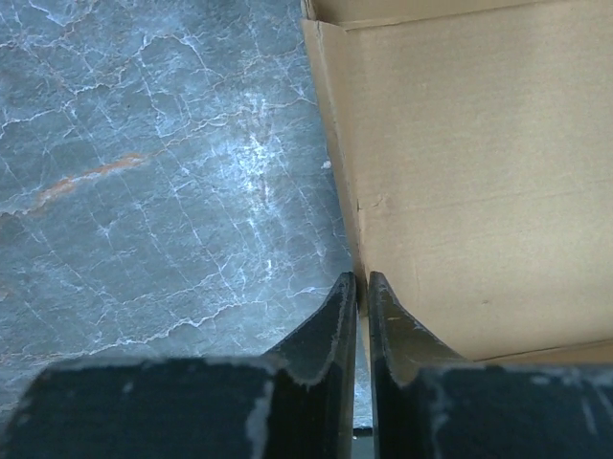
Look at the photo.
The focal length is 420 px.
the box near [545, 126] left-right offset relative to the gripper: Right: 8.3cm
the box near [545, 126] offset from the gripper tips along pointing direction: 7.4cm
